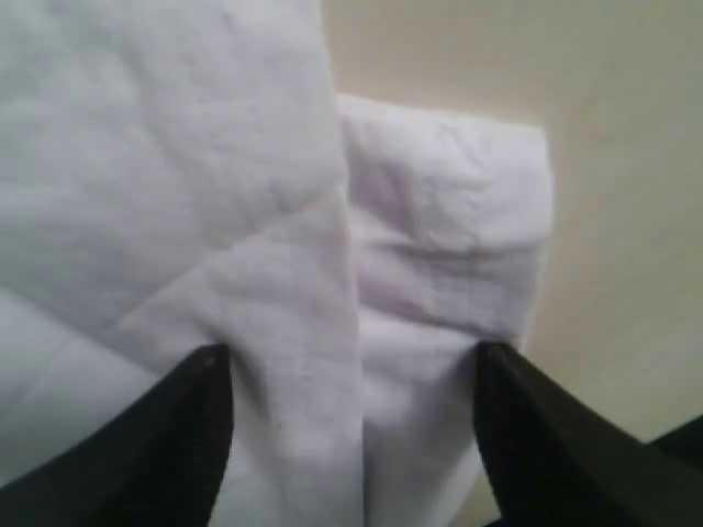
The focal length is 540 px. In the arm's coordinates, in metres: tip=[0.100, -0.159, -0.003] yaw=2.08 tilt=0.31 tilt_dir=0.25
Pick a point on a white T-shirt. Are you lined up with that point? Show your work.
White T-shirt: pixel (220, 198)
Spot straight below the gripper: (357, 379)
Error right in the picture ≈ -0.026 m
Error up in the picture ≈ 0.043 m
Picture right, in the arm's axes = (cos(yaw), sin(yaw)) = (cos(2.08), sin(2.08)) = (-0.487, 0.873)
Picture up, in the arm's axes = (-sin(yaw), cos(yaw)) = (-0.873, -0.487)
Move = error right × picture right + error up × picture up = -0.026 × (-0.487, 0.873) + 0.043 × (-0.873, -0.487) = (-0.025, -0.044) m
Goal = tip + move = (0.100, -0.159) + (-0.025, -0.044) = (0.075, -0.203) m
Length of the move = √((-0.025)² + (-0.044)²) = 0.051 m
Lined up (within 0.02 m)? 0.051 ≥ 0.02, so no
